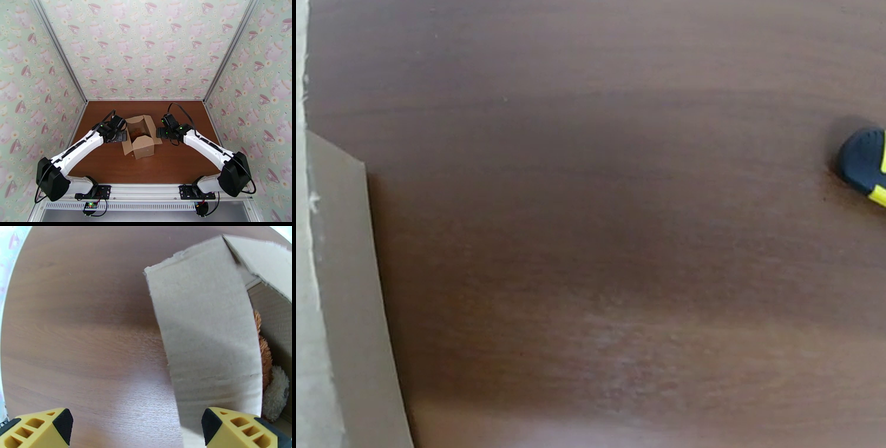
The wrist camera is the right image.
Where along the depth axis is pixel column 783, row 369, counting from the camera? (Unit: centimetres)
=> 21 centimetres from the camera.
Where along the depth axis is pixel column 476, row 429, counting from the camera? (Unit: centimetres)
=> 21 centimetres from the camera.
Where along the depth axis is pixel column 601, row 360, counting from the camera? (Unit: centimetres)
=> 22 centimetres from the camera.
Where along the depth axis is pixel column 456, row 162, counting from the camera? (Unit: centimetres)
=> 24 centimetres from the camera.
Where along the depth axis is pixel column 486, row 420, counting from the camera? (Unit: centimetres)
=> 21 centimetres from the camera.
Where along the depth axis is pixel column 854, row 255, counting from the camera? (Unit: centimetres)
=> 22 centimetres from the camera.
